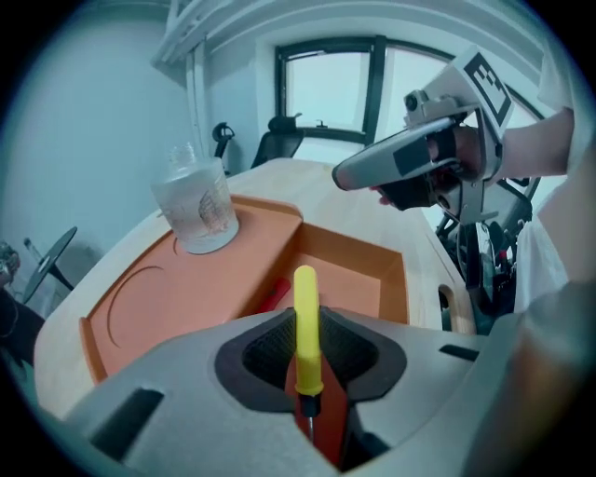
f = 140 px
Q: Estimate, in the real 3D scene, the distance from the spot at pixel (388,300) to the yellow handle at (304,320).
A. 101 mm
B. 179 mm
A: A.
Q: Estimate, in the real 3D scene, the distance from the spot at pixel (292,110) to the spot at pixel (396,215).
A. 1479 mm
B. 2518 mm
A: A.
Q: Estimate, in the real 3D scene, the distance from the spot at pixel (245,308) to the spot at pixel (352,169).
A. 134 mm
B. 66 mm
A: A.
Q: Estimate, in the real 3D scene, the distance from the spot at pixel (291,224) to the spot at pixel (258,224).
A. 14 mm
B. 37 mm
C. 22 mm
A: B.
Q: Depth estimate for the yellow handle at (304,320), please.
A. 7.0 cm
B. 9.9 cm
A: B.
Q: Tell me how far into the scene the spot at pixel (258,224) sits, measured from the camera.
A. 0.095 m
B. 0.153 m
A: B.
